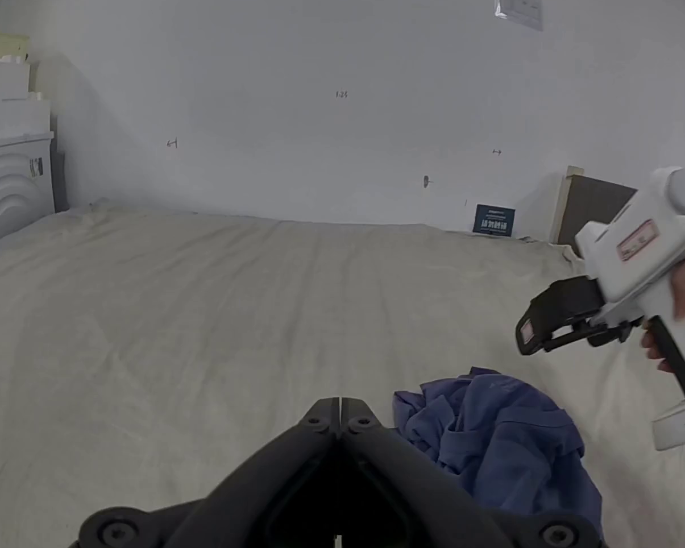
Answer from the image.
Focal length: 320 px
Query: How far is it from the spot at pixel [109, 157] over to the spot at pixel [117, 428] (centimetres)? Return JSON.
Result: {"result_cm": 128.5}
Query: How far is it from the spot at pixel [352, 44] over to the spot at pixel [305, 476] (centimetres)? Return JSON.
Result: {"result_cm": 122.1}
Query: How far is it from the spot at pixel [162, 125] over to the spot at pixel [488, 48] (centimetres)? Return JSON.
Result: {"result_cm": 128.0}
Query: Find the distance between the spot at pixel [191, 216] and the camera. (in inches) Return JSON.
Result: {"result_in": 39.8}
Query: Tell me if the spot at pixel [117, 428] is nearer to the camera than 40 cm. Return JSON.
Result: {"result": true}
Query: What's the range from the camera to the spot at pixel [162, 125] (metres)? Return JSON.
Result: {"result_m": 1.036}
